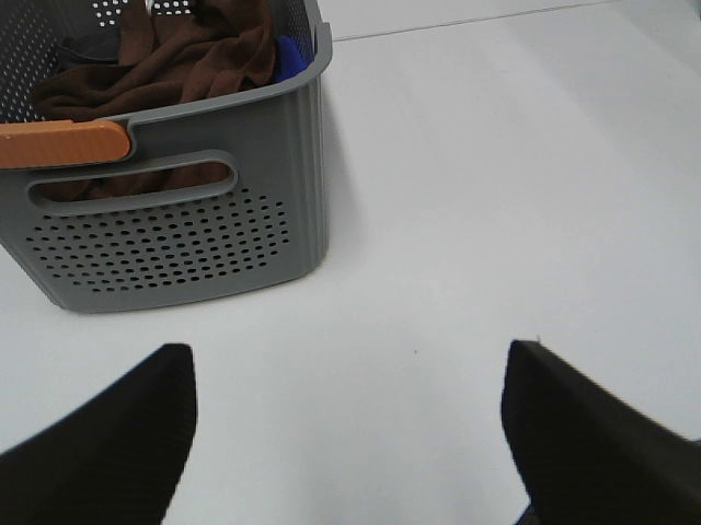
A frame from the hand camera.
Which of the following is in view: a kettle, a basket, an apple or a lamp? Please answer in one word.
Basket
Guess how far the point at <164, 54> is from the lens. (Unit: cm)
about 49.6 centimeters
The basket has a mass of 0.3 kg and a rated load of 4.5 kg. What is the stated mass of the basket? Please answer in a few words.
0.3 kg
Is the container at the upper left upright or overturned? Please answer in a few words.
It is upright.
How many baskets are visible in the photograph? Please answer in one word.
One
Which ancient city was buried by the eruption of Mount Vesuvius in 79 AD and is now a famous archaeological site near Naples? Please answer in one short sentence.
The city was Pompeii.
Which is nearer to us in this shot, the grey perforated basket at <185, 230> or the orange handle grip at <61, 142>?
the orange handle grip
